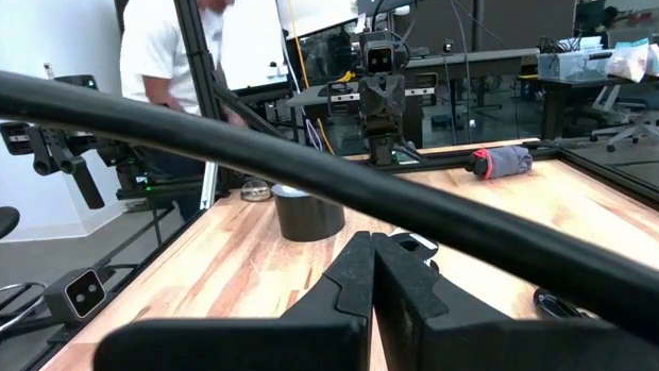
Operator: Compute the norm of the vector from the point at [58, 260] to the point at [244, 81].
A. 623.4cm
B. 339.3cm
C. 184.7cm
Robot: C
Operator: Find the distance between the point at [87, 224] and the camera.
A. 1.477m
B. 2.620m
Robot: B
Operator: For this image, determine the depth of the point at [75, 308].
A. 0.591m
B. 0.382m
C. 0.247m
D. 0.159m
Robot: B
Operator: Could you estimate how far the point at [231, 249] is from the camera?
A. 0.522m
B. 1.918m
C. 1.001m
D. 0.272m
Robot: A
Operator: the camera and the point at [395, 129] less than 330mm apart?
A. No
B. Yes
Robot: A
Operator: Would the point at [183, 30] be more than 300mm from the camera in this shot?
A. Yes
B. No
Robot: A
